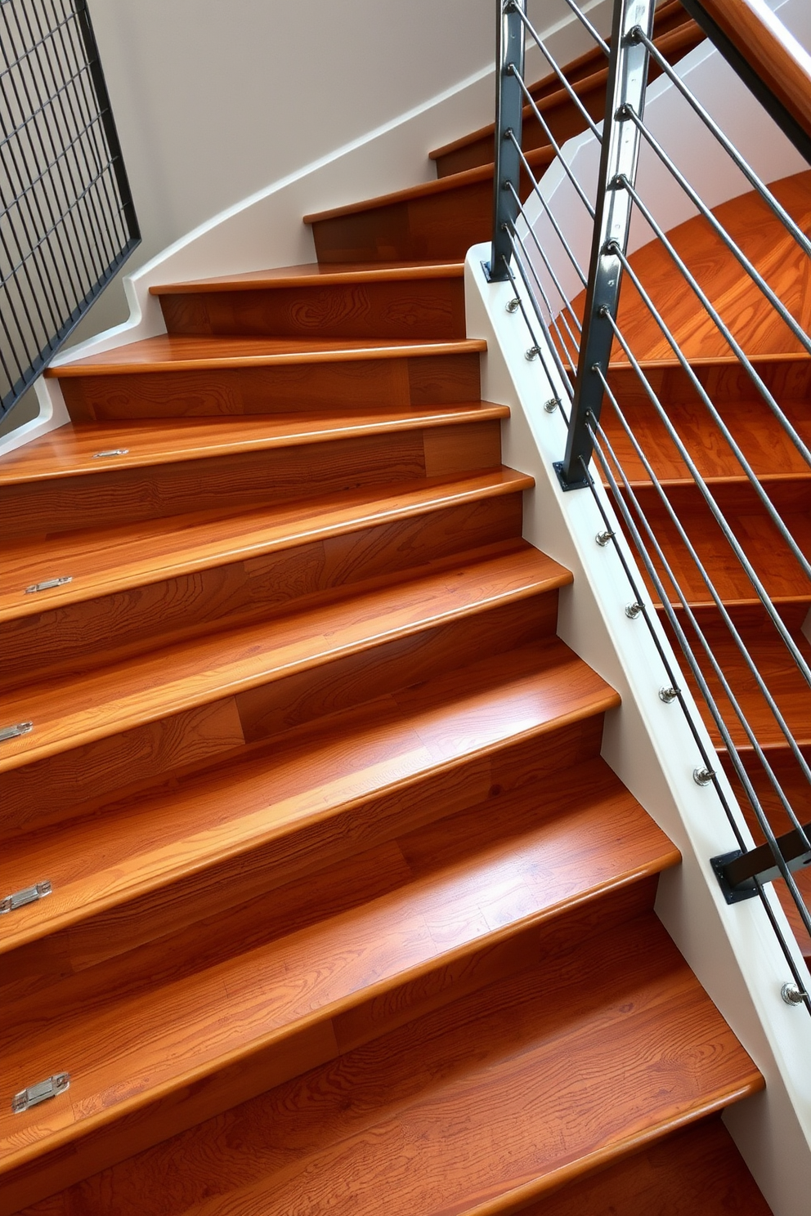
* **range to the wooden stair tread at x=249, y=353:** 2.12 m.
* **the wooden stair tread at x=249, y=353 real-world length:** 0.98 m.
